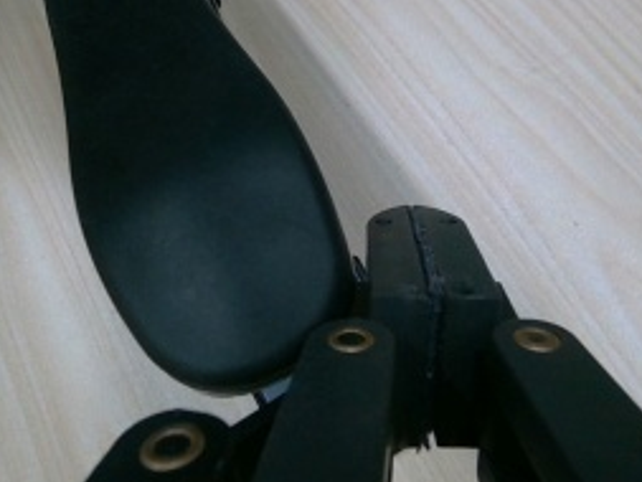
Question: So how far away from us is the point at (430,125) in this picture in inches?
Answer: 8.4 inches

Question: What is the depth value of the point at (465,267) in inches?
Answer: 3.5 inches

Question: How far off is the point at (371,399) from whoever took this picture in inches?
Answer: 2.4 inches

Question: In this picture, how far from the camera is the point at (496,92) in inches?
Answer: 8.4 inches

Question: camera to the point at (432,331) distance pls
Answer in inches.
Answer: 3.2 inches

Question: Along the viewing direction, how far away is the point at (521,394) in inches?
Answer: 2.5 inches

